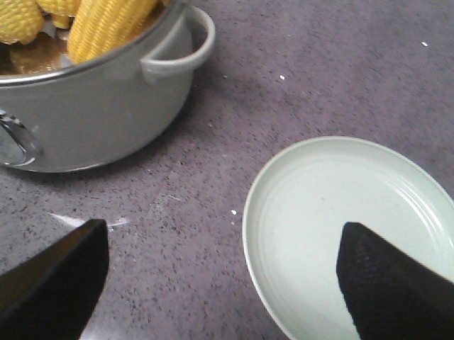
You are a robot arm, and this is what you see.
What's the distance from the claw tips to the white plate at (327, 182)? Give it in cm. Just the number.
24
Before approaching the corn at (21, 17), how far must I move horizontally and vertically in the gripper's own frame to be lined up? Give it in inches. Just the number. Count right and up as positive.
[-7, 3]
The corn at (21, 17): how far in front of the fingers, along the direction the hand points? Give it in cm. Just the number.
23
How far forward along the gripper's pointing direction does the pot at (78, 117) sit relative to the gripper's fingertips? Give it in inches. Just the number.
6
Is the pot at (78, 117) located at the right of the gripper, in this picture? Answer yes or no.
no
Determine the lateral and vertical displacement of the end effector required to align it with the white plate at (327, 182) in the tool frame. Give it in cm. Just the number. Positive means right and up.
[10, -7]
